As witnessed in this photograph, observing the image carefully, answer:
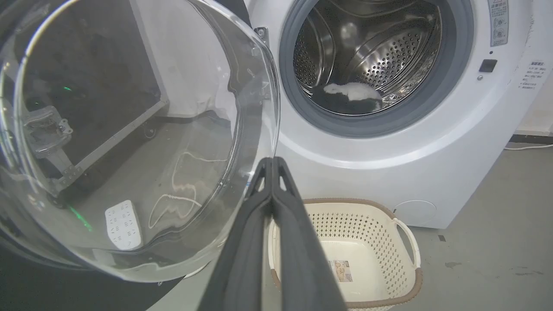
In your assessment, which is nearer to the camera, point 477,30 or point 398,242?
point 477,30

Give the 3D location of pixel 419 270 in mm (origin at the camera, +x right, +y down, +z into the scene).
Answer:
(278, 229, 390)

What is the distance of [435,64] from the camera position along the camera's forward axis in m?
0.390

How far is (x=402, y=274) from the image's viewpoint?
1.440ft

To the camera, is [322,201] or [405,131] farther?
[322,201]

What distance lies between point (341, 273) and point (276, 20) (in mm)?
597

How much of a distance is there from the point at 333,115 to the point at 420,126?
0.602 ft

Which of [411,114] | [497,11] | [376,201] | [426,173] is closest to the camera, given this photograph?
[497,11]

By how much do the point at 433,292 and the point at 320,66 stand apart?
0.735m

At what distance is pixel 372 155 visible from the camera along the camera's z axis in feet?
1.651

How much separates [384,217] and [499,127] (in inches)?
11.75

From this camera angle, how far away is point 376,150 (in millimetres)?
494

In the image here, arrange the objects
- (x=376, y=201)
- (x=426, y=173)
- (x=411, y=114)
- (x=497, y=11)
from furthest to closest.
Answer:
(x=376, y=201), (x=426, y=173), (x=411, y=114), (x=497, y=11)

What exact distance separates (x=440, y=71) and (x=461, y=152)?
0.600 ft

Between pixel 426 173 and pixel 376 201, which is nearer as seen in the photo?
pixel 426 173

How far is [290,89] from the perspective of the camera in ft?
1.469

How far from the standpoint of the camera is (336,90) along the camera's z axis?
0.597m

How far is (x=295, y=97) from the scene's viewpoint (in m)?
0.458

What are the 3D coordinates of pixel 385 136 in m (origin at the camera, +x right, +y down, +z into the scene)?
(0.250, -0.031, 0.472)

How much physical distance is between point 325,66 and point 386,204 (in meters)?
0.502

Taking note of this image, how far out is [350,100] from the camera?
0.585 m

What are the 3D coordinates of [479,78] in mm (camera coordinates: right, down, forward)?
(373, -130, 363)

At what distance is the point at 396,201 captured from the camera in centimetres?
55.5
